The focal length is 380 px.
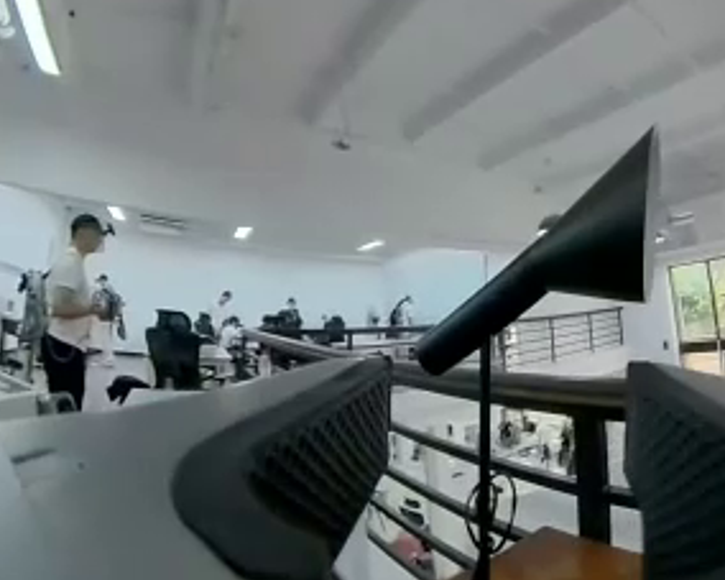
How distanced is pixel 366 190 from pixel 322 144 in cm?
84.1

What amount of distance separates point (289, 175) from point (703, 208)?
639.6 centimetres

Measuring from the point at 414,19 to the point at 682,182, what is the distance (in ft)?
18.204

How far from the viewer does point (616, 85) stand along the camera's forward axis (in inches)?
135.83

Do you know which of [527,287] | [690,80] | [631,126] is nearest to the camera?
[527,287]

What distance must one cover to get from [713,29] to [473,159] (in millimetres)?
3932

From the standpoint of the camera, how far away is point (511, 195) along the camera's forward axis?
5883 mm

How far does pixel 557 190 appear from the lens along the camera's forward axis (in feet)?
20.141

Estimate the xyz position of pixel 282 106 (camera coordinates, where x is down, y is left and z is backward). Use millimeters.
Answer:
(-2220, 1119, -4669)

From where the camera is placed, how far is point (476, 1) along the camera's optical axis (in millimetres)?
2613

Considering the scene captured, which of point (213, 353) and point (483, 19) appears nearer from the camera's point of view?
point (483, 19)

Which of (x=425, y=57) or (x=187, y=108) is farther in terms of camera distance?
(x=187, y=108)

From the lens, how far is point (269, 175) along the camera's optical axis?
15.897 ft

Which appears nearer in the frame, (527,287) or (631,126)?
(527,287)

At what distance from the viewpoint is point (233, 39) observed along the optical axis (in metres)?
3.316

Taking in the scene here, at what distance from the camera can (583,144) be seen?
466.2cm

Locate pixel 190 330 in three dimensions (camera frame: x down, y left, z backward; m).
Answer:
(0.351, 1.350, -3.219)

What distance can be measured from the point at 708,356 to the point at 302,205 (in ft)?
25.112

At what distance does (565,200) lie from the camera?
6.195 metres

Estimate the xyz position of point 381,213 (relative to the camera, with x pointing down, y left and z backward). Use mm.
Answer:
(-1030, -236, -5316)

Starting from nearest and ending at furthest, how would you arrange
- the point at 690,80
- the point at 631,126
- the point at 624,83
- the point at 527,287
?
the point at 527,287, the point at 690,80, the point at 624,83, the point at 631,126

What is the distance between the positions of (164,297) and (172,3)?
5224 millimetres

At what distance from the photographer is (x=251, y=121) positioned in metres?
4.690
